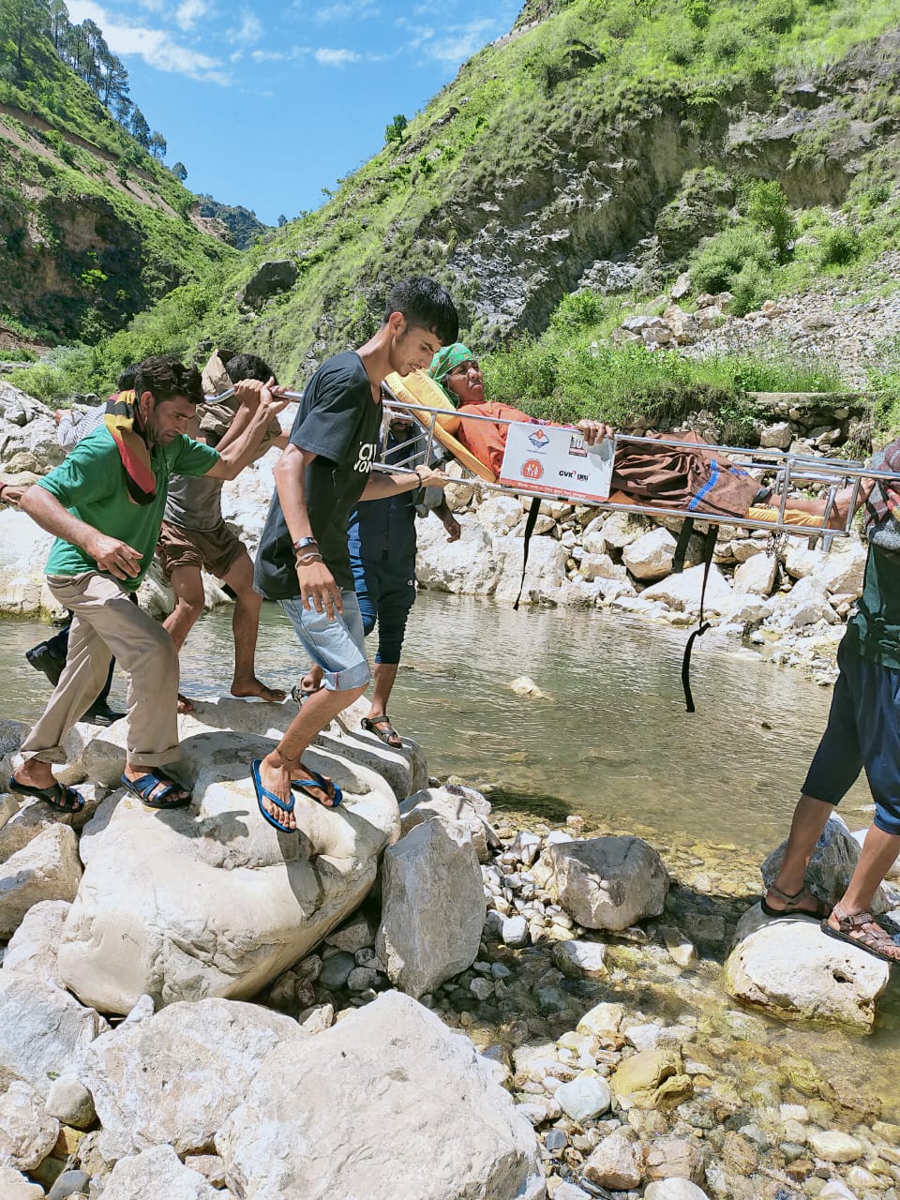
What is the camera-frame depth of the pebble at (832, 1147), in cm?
234.4
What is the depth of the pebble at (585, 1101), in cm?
243.6
